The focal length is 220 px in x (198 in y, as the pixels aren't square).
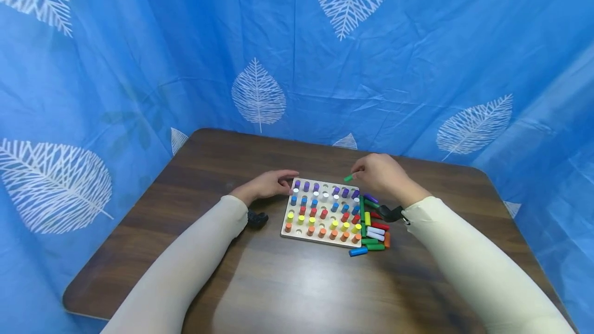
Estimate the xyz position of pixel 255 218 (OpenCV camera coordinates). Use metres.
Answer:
(-0.090, 0.131, 0.497)

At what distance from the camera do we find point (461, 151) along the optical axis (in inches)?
26.94

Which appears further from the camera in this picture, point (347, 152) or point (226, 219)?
point (347, 152)

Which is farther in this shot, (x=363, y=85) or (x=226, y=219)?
(x=363, y=85)

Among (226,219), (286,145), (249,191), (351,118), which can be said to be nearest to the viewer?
(226,219)

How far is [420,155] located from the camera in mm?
740

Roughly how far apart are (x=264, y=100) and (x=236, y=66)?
0.395ft

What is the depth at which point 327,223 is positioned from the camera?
537 mm

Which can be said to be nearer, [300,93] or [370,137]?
[300,93]

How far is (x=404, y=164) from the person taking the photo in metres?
0.761

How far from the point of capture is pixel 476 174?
0.718 metres

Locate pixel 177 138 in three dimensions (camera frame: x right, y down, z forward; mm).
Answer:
(-361, -97, 668)

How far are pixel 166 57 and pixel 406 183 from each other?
644 millimetres

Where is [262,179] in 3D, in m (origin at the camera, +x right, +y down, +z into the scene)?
(-0.079, 0.033, 0.538)

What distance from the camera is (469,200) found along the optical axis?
0.623m

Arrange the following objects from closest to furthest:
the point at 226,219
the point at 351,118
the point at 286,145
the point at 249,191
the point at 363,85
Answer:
the point at 226,219 → the point at 249,191 → the point at 363,85 → the point at 351,118 → the point at 286,145

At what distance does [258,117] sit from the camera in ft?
2.281

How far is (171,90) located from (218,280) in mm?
550

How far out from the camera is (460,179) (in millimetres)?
692

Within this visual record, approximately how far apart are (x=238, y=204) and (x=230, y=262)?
14.3 cm

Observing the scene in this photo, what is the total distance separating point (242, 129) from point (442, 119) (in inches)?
24.18

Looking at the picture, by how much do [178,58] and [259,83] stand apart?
0.722 feet

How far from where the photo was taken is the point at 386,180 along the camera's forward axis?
1.353ft
